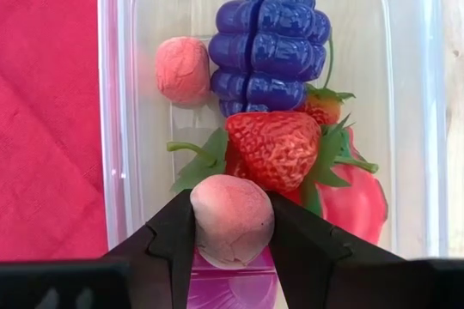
Verify: width of the pink ball near column 229, row 201 > 0.055 metres? Reply YES or NO.
=> NO
Please check if the red strawberry near column 273, row 137's width goes beyond 0.04 metres. Reply YES or NO.
=> NO
Give me the range from the camera to the tupperware near column 387, row 31. (in metres) Number only.
=> 0.155
How distant is the red strawberry near column 273, row 137 from the tupperware near column 387, row 31 in metres? Number only.
=> 0.115
